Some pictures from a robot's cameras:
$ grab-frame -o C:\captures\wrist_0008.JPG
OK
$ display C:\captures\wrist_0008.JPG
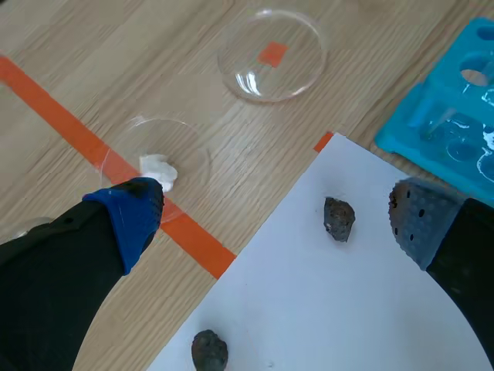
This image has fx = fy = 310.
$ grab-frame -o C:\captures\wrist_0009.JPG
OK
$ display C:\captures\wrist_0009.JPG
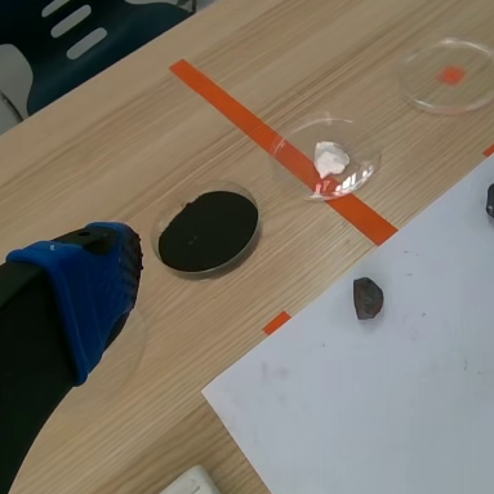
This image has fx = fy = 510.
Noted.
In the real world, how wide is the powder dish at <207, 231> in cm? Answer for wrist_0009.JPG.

9.1 cm

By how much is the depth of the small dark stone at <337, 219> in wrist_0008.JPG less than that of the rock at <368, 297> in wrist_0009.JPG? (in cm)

14.5 cm

